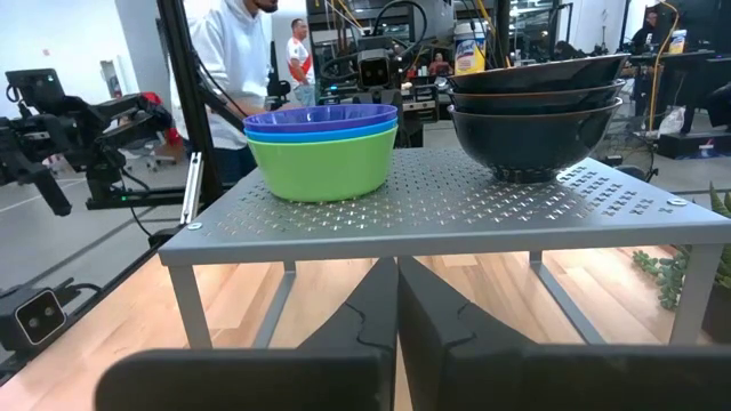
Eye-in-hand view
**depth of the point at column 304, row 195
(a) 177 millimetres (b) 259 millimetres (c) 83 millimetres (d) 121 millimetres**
(b) 259 millimetres

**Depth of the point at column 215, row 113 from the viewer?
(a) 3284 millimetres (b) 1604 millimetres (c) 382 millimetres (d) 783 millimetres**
(d) 783 millimetres

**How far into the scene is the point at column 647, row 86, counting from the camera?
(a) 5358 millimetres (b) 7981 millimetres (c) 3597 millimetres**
(c) 3597 millimetres

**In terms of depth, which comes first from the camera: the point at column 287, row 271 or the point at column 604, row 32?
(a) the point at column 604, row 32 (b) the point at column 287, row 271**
(b) the point at column 287, row 271

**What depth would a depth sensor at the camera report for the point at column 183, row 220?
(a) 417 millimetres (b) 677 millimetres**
(b) 677 millimetres

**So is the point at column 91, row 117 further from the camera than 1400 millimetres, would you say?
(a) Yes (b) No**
(b) No

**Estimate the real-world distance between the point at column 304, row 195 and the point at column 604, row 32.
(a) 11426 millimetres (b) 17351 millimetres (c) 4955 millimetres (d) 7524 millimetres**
(c) 4955 millimetres

